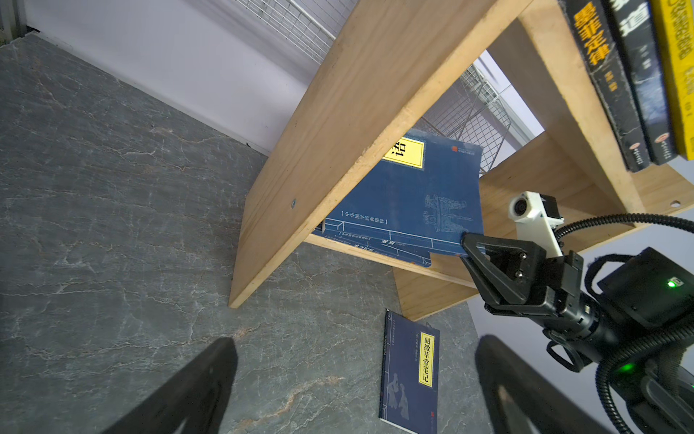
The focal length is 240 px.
Shift the hand to face the black wolf-eye book at pixel (x=584, y=14): how much over and up or down?
Right by 0.120 metres, up by 0.117 metres
Determine if the end effector, advanced 0.055 metres along its pointing direction, would still be short of the black wolf-eye book at pixel (x=584, y=14). (yes/no)
Yes
